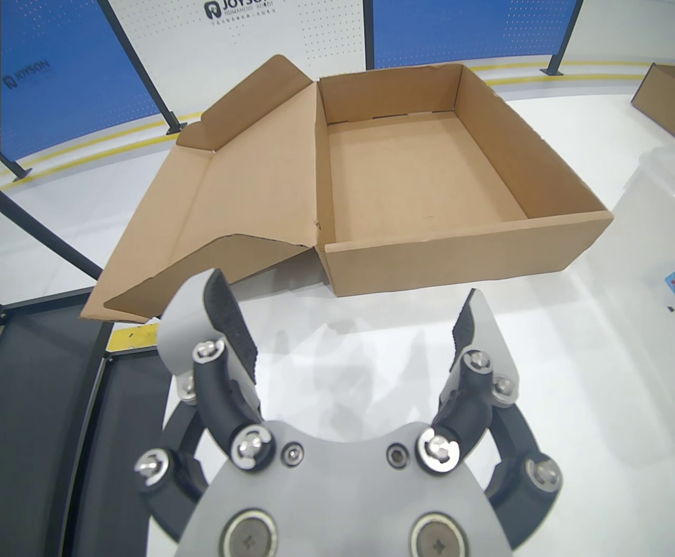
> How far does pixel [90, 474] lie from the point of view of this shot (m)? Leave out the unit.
0.288
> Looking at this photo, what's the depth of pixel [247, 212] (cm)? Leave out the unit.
25.5
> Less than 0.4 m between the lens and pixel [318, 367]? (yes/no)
yes
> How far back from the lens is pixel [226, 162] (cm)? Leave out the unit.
36.1
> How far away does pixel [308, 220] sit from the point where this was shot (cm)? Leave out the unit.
19.6
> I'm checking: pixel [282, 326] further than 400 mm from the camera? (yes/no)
no
